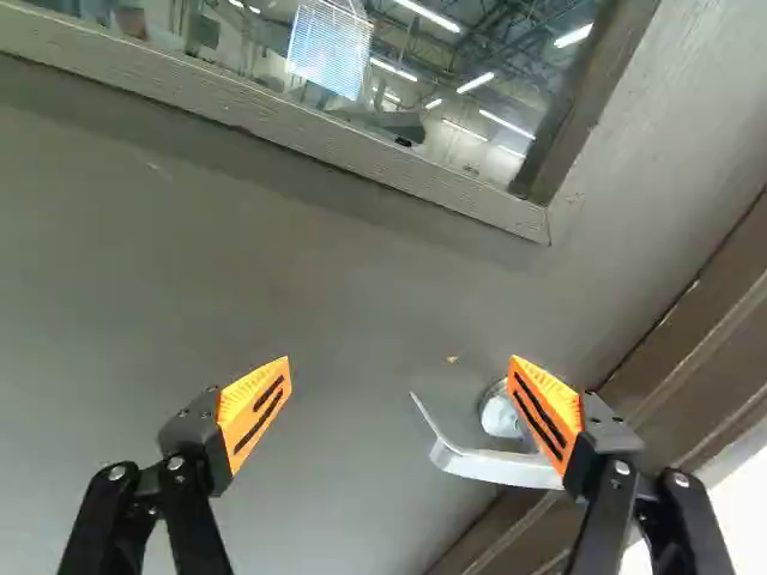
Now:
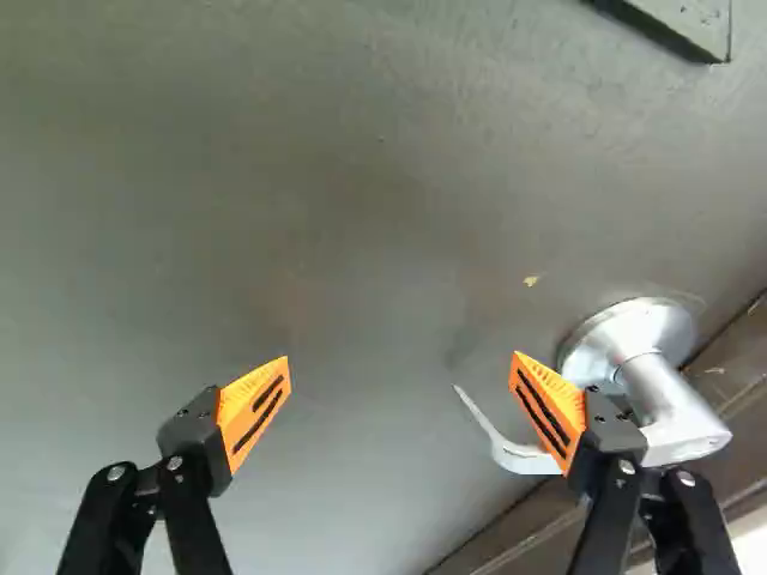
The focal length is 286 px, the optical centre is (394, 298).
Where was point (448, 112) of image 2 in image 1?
[390, 268]
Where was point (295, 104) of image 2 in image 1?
[296, 263]
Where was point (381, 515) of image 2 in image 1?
[351, 547]
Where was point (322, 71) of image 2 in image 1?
[314, 248]
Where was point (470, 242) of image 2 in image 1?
[409, 336]
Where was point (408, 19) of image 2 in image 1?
[364, 225]
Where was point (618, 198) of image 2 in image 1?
[502, 310]
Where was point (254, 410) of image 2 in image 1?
on the gripper
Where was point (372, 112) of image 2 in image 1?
[343, 267]
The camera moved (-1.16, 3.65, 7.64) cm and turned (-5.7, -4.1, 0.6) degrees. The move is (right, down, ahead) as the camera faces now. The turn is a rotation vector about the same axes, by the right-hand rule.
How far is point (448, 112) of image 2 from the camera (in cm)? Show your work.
In image 1: (390, 268)
Lens distortion: small
With the camera's turn undone = (390, 268) rotated by (5.7, 4.1, -0.6) degrees = (410, 239)
Parallax in y = 239 − 112 = 127 px
Pixels from centre = 239 − 298 = -59 px
Depth = (focal length × move down − pixels from centre × move ahead) ÷ parallax = (286 × 3.65 − (-59) × 7.64) ÷ 127 = (1043.9 − (-450.76)) ÷ 127 = 1494.66 ÷ 127 = 11.8 cm
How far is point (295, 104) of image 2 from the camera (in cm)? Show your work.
In image 1: (296, 263)
Lens distortion: small
With the camera's turn undone = (296, 263) rotated by (5.7, 4.1, -0.6) degrees = (316, 236)
Parallax in y = 236 − 104 = 132 px
Pixels from centre = 236 − 298 = -62 px
Depth = (focal length × move down − pixels from centre × move ahead) ÷ parallax = (286 × 3.65 − (-62) × 7.64) ÷ 132 = (1043.9 − (-473.68)) ÷ 132 = 1517.58 ÷ 132 = 11.5 cm
